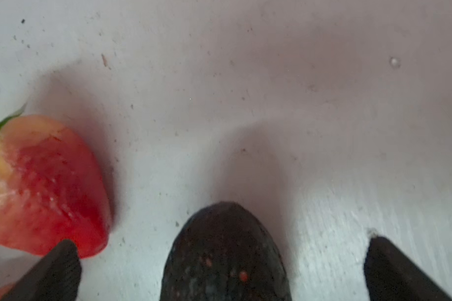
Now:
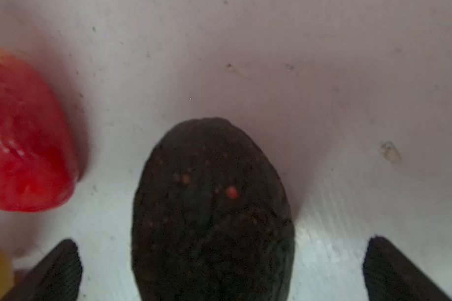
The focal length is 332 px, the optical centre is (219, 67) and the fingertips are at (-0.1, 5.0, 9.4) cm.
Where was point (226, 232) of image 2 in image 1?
out of view
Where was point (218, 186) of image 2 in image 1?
[232, 270]
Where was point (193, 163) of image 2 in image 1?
[214, 248]
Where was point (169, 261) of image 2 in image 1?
out of view
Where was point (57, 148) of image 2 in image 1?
[97, 209]
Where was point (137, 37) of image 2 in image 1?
[167, 118]
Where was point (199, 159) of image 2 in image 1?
[219, 245]
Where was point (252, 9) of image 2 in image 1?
[265, 107]
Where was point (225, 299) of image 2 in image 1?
out of view
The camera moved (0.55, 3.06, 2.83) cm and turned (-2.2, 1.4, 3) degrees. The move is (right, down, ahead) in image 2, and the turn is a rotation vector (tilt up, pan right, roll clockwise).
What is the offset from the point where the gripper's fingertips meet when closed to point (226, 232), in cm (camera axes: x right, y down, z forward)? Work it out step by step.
In image 1: out of view, so can't triangulate
Estimated depth: about 8.9 cm
Right of the camera: about 0.2 cm
Down from the camera: about 4.2 cm
Offset = (right, down, depth) - fingertips = (0.2, 4.2, 8.9) - (-0.1, 5.0, 9.4) = (0.3, -0.8, -0.5) cm
Between the fingers? maybe
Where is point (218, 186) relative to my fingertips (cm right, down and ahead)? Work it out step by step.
In image 1: (232, 270)
Lens distortion: small, but non-square pixels can throw off triangulation
Estimated depth: about 9.3 cm
Right of the camera: about 0.0 cm
Down from the camera: about 3.1 cm
Offset = (right, down, depth) - fingertips = (0.0, 3.1, 9.3) - (-0.1, 5.0, 9.4) = (0.1, -1.9, -0.1) cm
Between the fingers? maybe
